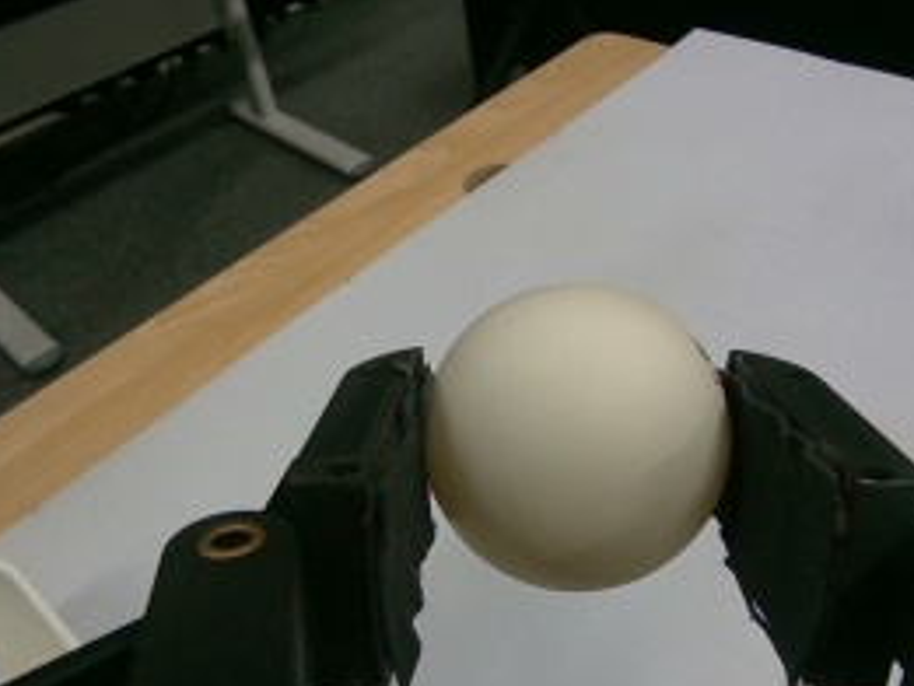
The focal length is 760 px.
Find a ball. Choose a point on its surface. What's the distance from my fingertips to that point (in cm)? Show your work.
Where the fingertips would meet: pixel (573, 433), depth ≈ 11.2 cm
Ball: pixel (579, 421), depth ≈ 9.0 cm
Ahead = object depth − fingertip depth = 9.0 − 11.2 = -2.2 cm
Right of the fingertips ≈ -0.1 cm
Down from the fingertips ≈ -0.3 cm
Distance = √(ahead² + right² + down²) = √((-2.2)² + (-0.1)² + (-0.3)²) = 2.2 cm
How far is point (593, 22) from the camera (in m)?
1.429
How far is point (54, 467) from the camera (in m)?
0.393
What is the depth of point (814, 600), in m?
0.076
